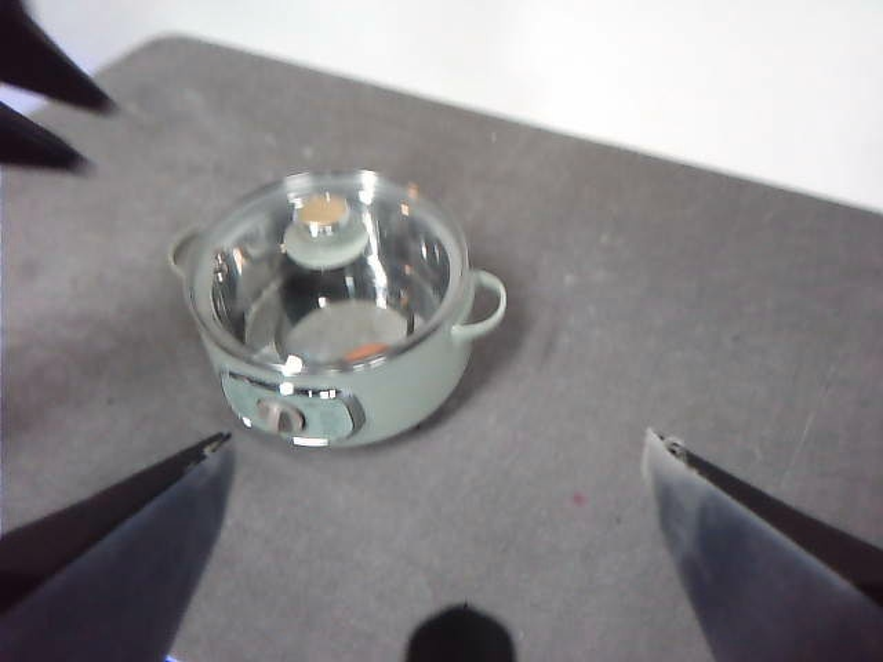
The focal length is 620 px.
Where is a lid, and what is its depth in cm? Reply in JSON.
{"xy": [320, 293], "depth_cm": 63.9}
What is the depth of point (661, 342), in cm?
64.8
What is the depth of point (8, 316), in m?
0.667
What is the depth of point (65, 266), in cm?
71.2
